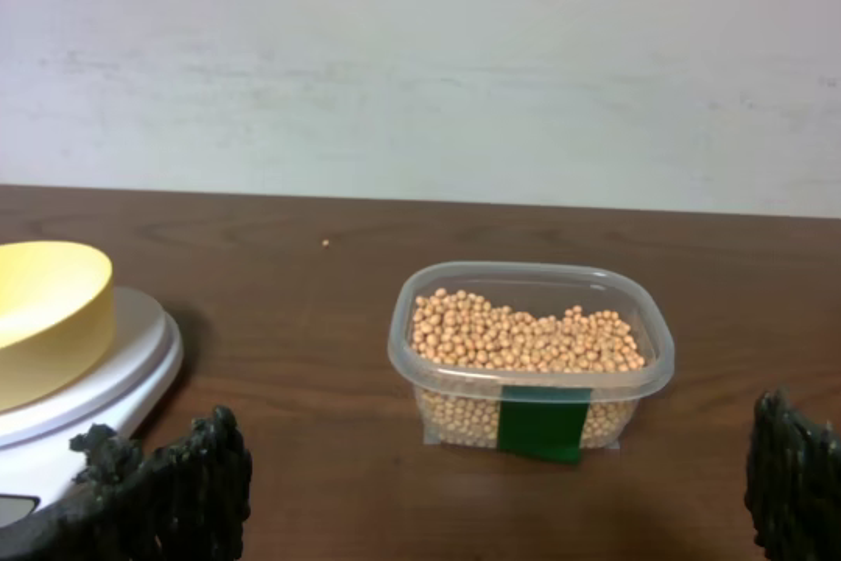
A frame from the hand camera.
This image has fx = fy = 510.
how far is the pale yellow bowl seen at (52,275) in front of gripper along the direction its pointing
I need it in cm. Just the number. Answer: 21.3
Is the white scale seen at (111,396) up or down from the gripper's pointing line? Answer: down
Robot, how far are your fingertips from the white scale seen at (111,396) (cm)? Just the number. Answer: 28.0
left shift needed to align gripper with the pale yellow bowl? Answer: yes
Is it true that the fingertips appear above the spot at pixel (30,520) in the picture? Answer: yes
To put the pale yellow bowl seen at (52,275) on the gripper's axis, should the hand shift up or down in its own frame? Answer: down
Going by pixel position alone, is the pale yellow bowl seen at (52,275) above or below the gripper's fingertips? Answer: above
